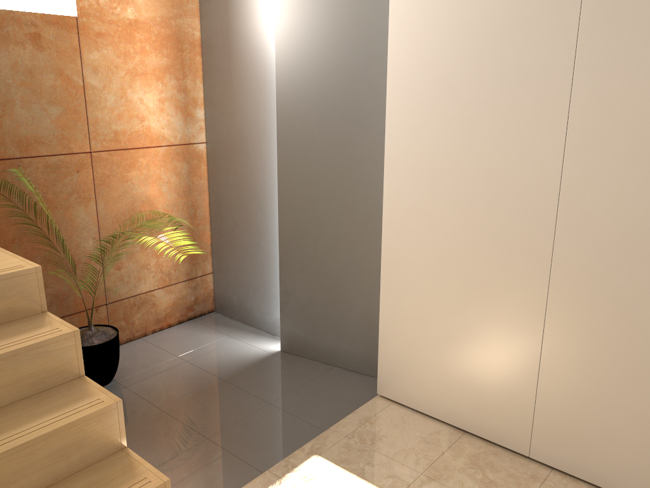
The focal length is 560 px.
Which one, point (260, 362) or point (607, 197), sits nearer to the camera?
point (607, 197)

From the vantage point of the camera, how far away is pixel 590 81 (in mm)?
1967

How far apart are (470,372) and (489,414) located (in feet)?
0.65

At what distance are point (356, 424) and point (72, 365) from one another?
1320 millimetres

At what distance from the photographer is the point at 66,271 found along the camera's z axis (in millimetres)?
3197

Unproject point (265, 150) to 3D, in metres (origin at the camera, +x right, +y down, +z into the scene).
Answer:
(-0.36, -0.57, 3.41)

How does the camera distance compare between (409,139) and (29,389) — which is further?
(409,139)

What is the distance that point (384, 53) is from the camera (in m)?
2.71

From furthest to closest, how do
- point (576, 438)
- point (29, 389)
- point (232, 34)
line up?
1. point (232, 34)
2. point (576, 438)
3. point (29, 389)

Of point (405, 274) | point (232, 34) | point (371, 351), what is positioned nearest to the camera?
point (405, 274)

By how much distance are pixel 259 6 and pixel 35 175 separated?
5.05 feet

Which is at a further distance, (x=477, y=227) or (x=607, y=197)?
(x=477, y=227)

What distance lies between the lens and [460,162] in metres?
2.35

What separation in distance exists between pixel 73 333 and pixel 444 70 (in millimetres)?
1744

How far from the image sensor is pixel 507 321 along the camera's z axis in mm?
2354

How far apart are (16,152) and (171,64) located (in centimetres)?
107

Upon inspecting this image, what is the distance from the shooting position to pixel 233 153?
360cm

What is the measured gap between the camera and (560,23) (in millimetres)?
1995

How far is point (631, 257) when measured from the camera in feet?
6.54

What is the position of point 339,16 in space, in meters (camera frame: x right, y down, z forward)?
(0.07, -1.12, 2.78)

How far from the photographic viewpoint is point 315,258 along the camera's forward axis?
3.19 meters

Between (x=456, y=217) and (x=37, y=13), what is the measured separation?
7.59ft

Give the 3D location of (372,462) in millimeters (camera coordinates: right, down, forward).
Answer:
(202, 930, 2400)
